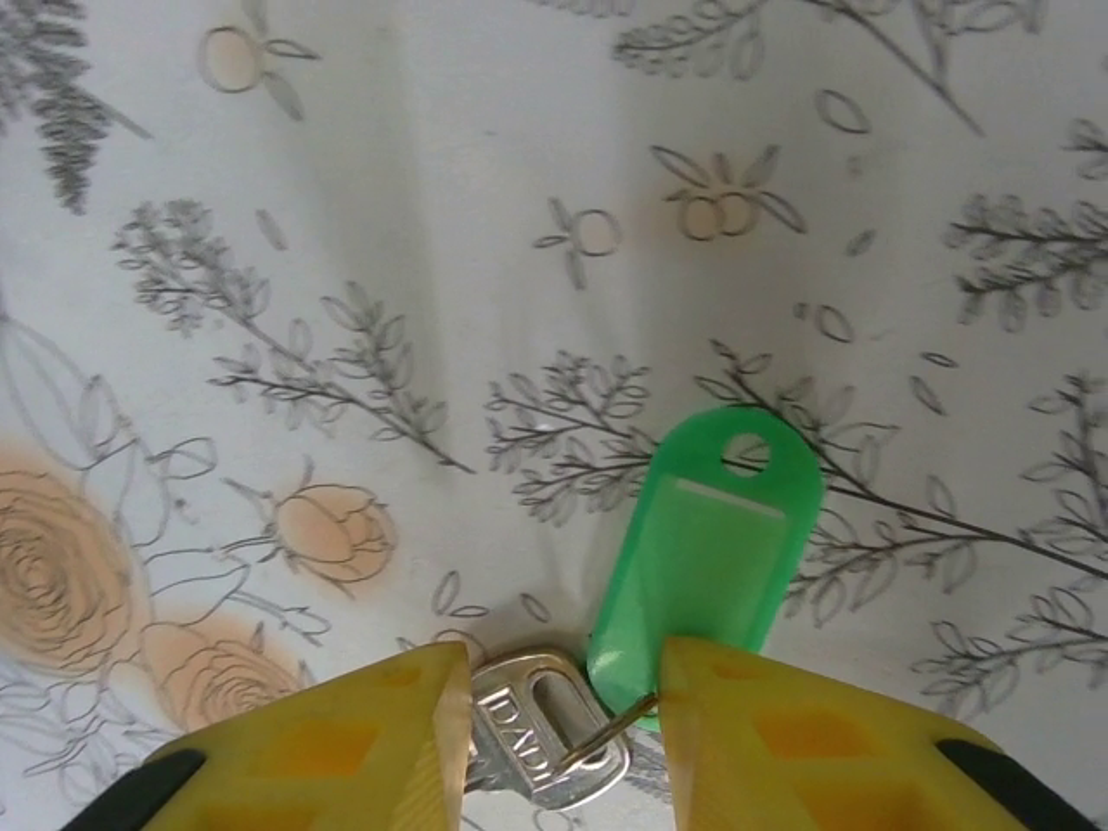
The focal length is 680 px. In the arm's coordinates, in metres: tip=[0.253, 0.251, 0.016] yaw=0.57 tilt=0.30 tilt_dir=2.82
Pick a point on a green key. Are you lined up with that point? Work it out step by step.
Green key: at (714, 544)
Spot straight below the gripper: (572, 655)
Gap right in the image: about 0.019 m
Gap up in the image: about 0.019 m
Image right, in the arm's axes = (cos(yaw), sin(yaw)) = (cos(0.57), sin(0.57)) = (0.842, 0.540)
Image up, in the arm's axes = (-sin(yaw), cos(yaw)) = (-0.540, 0.842)
Move = gap right * image right + gap up * image up = 0.019 * (0.842, 0.540) + 0.019 * (-0.540, 0.842) = (0.006, 0.026) m
Target = tip + move = (0.253, 0.251) + (0.006, 0.026) = (0.259, 0.277) m
Length of the move = sqrt(0.006^2 + 0.026^2) = 0.027 m
Lined up (within 0.02 m)? 0.027 >= 0.02, so no
